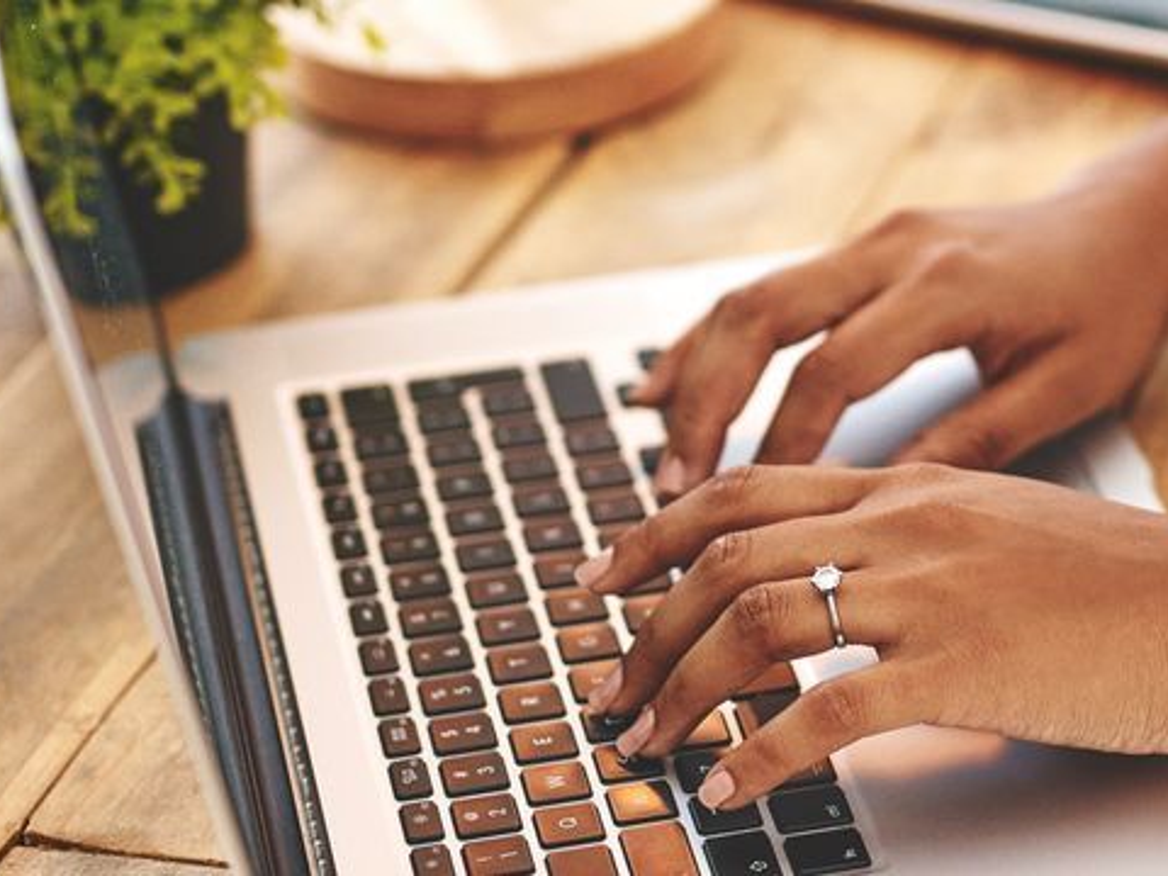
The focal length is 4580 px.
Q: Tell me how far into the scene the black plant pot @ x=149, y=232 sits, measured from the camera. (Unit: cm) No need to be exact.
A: ~121 cm.
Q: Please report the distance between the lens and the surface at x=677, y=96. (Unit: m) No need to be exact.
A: ~1.34 m.
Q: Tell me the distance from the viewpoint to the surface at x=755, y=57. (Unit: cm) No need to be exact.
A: ~136 cm.
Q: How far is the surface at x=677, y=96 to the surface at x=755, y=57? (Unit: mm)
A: ~35 mm.
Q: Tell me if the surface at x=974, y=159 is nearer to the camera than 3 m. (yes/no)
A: Yes.
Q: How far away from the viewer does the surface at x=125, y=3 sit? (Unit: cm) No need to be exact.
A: ~115 cm.
